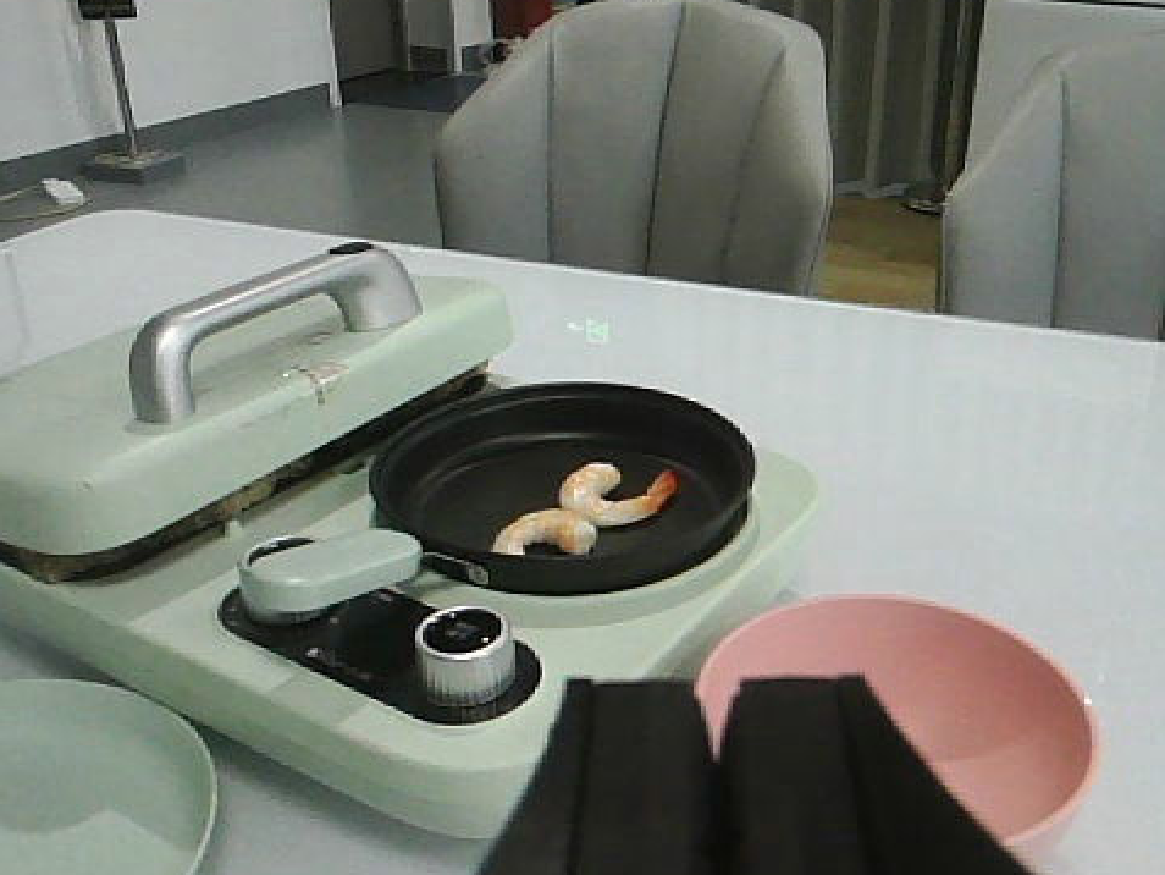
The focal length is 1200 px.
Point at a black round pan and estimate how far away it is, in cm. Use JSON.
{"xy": [487, 460], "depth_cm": 56.1}
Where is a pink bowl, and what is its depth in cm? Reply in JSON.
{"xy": [1002, 727], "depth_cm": 41.9}
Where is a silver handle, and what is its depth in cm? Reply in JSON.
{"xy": [362, 277], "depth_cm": 53.3}
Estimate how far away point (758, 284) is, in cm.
131.3
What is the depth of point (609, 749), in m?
0.100
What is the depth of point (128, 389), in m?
0.500
